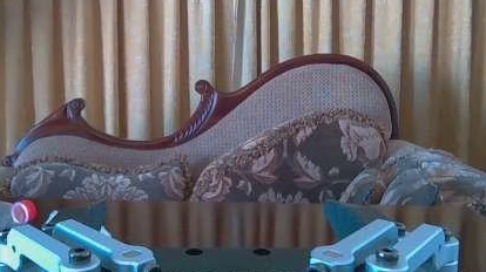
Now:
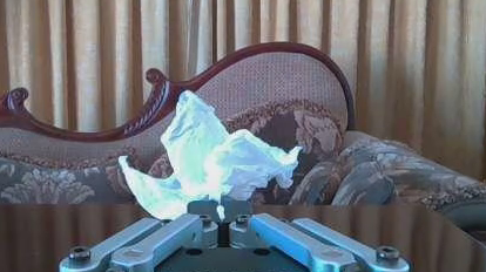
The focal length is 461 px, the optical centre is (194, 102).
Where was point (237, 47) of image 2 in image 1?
[281, 59]
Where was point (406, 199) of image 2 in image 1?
[451, 205]
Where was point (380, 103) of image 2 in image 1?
[425, 113]
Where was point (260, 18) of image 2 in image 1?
[303, 30]
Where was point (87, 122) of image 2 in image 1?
[136, 131]
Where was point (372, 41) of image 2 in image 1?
[416, 51]
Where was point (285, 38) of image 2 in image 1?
[328, 49]
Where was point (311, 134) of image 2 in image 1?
[356, 142]
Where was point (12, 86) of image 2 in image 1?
[67, 96]
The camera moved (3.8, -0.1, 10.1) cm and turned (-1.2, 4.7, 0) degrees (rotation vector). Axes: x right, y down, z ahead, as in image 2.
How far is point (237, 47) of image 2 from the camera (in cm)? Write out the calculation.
Match in image 1: (281, 59)
Lens distortion: small
With the camera's turn undone = (281, 59) rotated by (1.2, -4.7, 0) degrees = (242, 50)
Shift in x = 242 - 237 = 5 px, too small to triangulate
Estimated depth ≈ 240.8 cm
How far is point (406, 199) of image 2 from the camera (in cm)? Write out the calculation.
Match in image 1: (451, 205)
Lens distortion: small
With the camera's turn undone = (451, 205) rotated by (1.2, -4.7, 0) degrees = (403, 191)
Shift in y = 191 - 199 = -8 px, too small to triangulate
Estimated depth ≈ 107.5 cm
